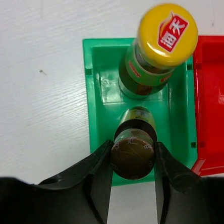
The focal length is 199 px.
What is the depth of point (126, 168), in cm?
12.5
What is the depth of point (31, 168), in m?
0.284
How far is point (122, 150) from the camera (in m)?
0.124
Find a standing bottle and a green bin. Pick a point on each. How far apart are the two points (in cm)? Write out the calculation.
Standing bottle: at (157, 50), depth ≈ 10.3 cm
Green bin: at (97, 100), depth ≈ 22.1 cm
Gap across the image ≈ 5.9 cm
Depth gap = 22.1 − 10.3 = 11.8 cm
Distance = √(gap across the image² + depth gap²) = √(5.9² + 11.8²) = 13.2 cm
